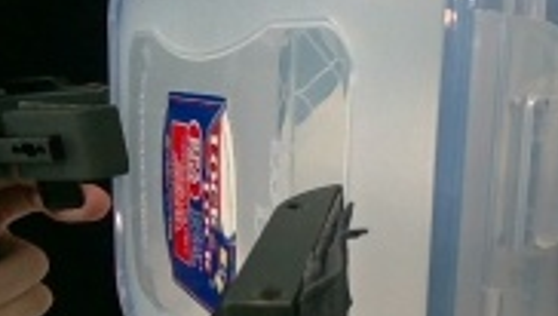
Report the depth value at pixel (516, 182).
around 3.2 in
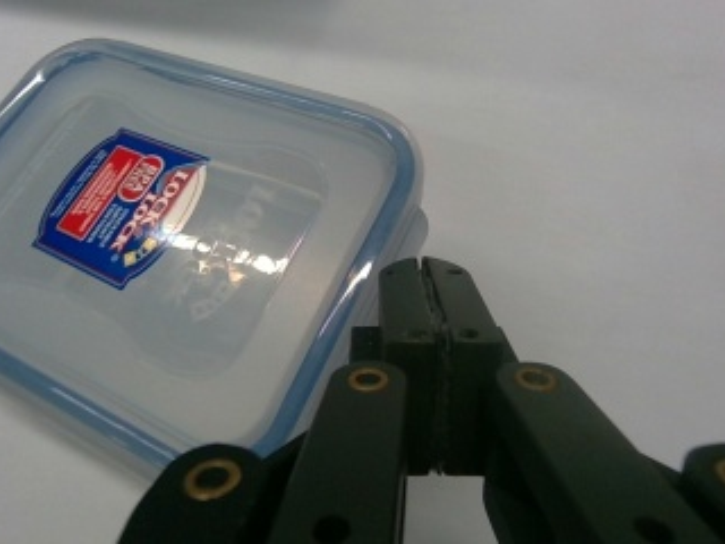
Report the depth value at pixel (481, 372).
around 3.1 in
